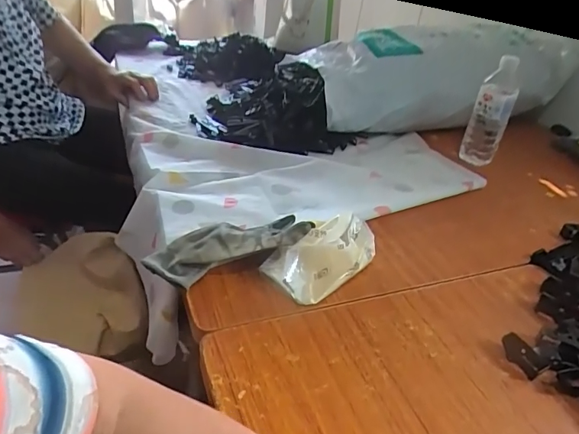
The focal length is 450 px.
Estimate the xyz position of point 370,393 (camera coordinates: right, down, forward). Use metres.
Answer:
(0.082, 0.178, 0.453)

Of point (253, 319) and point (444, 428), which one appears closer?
point (444, 428)

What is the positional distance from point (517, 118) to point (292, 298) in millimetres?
879

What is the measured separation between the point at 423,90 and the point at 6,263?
102.9 cm

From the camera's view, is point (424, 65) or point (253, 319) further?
point (424, 65)

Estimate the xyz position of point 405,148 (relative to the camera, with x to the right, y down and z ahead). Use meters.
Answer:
(0.233, -0.137, 0.894)

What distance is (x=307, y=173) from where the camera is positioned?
78.6 centimetres

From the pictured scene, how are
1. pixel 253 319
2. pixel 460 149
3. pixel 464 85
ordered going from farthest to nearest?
pixel 464 85
pixel 460 149
pixel 253 319

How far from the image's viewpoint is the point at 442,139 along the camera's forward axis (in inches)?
38.07

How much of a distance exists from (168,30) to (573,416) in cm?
150.2

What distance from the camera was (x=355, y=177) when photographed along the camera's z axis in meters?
0.779

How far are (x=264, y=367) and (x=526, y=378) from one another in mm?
286

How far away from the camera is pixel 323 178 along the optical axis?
2.534ft

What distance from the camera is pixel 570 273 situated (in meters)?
0.623

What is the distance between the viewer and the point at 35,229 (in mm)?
1020

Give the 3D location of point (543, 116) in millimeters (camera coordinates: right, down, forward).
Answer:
(638, -252, 1124)

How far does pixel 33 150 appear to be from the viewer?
94.8cm

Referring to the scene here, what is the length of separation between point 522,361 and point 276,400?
283 mm

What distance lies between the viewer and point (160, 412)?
10.56 inches

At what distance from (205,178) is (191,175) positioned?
2.3 cm

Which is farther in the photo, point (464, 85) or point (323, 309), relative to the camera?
point (464, 85)

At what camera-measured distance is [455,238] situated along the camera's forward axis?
67.2 cm

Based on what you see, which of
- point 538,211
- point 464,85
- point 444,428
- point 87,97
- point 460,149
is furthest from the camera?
point 87,97
